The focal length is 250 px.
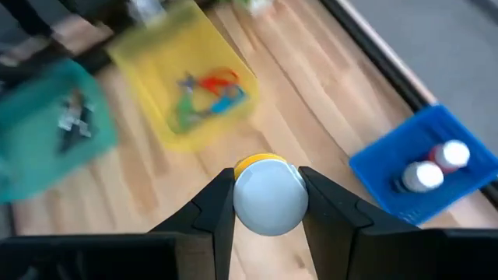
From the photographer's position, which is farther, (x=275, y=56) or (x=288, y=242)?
(x=275, y=56)

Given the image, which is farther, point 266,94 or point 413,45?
point 413,45

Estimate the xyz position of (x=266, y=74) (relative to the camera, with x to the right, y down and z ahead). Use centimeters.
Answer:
(3.6, -12.1, 48.0)

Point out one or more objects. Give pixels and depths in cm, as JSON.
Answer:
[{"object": "blue bin", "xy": [389, 175], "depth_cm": 38.8}]

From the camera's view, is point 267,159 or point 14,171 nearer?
point 267,159

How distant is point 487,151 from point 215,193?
0.399 meters

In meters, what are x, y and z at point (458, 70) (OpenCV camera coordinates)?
(1.047, -0.338, 1.246)

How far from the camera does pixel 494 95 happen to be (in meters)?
1.182

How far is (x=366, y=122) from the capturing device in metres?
0.419

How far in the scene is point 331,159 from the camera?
413 mm

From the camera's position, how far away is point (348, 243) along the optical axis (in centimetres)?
6.9

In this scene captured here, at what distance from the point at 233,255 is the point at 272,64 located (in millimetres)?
342

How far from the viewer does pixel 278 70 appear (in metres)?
0.476

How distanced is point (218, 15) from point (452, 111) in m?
1.239

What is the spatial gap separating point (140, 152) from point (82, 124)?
148 mm

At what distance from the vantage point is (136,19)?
0.515 m

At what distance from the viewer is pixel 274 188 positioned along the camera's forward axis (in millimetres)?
89

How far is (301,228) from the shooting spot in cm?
39.1
